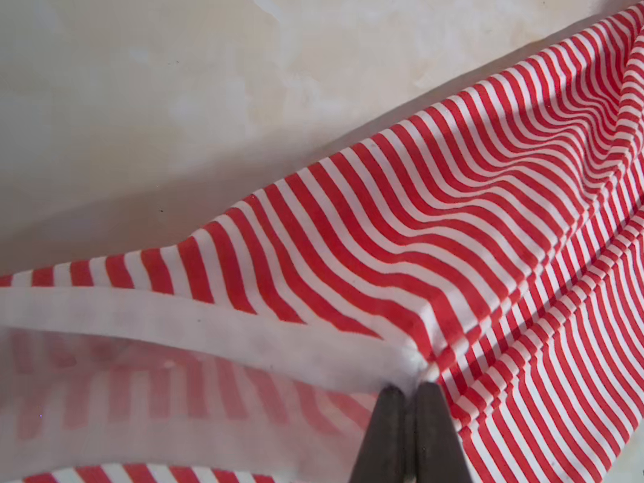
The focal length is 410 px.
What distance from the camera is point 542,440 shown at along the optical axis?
7.75 inches

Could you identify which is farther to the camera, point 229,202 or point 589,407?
point 589,407

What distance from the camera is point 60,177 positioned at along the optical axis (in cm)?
14.0

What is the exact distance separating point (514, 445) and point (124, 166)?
199 millimetres

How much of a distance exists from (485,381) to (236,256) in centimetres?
12.2

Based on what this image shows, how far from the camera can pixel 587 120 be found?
0.607ft

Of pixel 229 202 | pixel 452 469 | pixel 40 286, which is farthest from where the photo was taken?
pixel 229 202

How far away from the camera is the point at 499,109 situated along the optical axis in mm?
174

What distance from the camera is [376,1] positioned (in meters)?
0.16

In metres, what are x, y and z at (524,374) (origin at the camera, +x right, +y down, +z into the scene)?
(0.098, 0.060, 0.189)

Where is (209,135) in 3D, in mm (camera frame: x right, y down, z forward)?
(-38, -35, 149)

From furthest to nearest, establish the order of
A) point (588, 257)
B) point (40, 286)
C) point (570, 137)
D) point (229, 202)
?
point (588, 257)
point (570, 137)
point (229, 202)
point (40, 286)

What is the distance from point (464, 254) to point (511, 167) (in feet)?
0.16

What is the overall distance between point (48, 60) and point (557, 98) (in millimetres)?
208

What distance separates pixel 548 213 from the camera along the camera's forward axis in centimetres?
16.6

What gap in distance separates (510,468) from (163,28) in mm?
226

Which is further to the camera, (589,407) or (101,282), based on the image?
(589,407)

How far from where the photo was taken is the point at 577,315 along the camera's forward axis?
19.7 cm

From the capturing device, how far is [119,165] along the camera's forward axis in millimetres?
143

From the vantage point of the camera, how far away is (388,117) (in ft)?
0.55

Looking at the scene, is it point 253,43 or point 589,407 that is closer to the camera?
point 253,43

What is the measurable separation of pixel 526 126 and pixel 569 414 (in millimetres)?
141

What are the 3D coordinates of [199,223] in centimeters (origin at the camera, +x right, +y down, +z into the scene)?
(-4.0, -0.7, 15.1)
